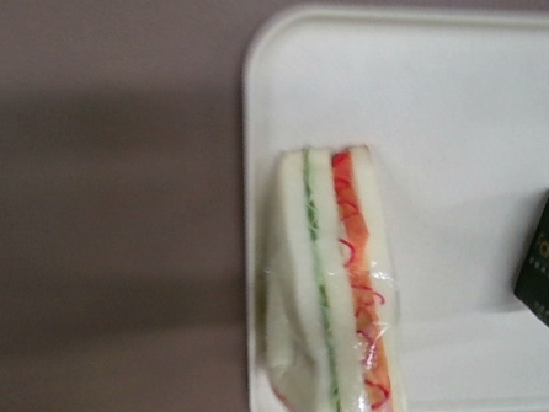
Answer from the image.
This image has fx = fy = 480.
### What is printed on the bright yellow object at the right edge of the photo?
The object at the right edge is dark, nearly black, rather than bright yellow.

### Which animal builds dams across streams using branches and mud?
The beaver

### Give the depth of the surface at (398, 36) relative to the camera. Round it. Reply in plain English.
The camera is separated from the surface at (398, 36) by 10 inches.

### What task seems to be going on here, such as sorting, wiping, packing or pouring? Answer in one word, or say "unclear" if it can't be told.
Unclear

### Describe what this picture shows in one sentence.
A wrapped white-bread sandwich with green and orange-red fillings lies in a white tray on a brownish surface, with part of a dark object at the right edge.

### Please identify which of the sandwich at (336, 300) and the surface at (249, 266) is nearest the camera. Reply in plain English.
Looking at the sandwich at (336, 300) and the surface at (249, 266), what sits nearer the lens is the sandwich at (336, 300).

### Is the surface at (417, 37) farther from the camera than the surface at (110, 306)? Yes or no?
no

